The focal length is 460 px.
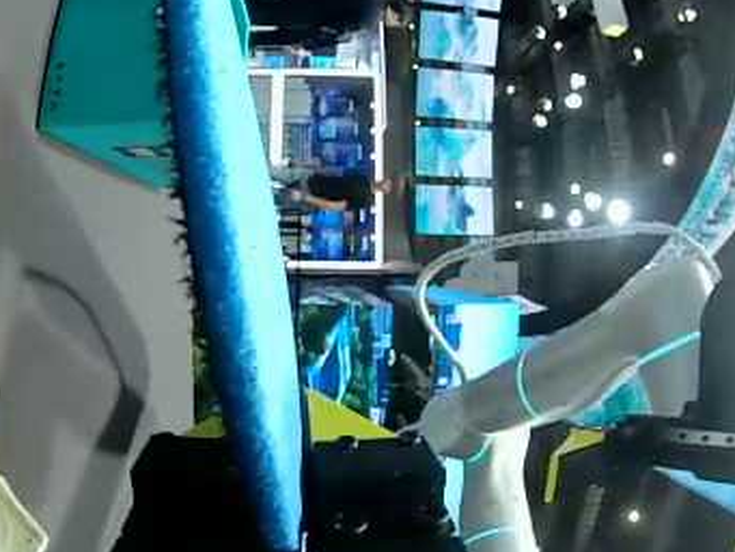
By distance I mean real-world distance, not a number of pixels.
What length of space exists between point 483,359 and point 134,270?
232.0 cm

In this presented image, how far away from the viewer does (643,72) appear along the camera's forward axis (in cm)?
423.8

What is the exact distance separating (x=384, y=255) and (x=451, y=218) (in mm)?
1111

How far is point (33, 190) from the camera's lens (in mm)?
327

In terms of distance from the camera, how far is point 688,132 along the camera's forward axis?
12.496ft

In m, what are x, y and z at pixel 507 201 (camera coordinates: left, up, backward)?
(-2.095, 1.057, -6.497)

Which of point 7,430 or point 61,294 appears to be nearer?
point 7,430

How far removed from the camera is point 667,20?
3706 millimetres

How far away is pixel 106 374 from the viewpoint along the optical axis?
50.0 cm

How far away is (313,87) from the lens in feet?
19.907

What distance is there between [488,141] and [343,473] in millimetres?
6903

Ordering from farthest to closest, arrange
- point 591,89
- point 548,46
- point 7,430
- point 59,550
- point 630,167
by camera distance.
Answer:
point 548,46
point 591,89
point 630,167
point 59,550
point 7,430

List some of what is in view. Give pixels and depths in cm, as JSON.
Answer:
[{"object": "insole", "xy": [231, 205], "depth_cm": 4.6}]

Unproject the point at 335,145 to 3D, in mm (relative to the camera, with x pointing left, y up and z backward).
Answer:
(438, 1823, -6208)

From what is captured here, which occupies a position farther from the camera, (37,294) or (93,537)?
(93,537)

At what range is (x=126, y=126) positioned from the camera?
33.5 cm

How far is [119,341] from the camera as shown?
1.779ft

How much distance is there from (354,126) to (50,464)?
6.306 m
